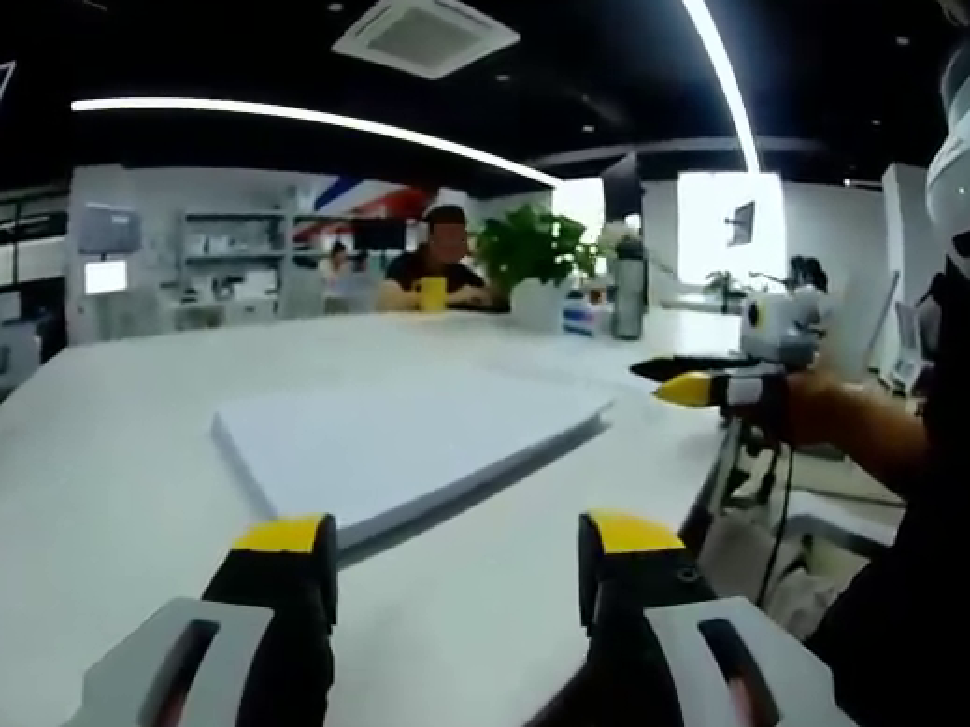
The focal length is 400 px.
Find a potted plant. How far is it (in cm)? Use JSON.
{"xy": [531, 251], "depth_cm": 91.6}
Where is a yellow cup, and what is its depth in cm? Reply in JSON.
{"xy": [434, 294], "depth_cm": 135.8}
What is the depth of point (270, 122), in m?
3.867
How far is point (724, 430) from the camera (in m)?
0.310
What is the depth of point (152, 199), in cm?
369.1
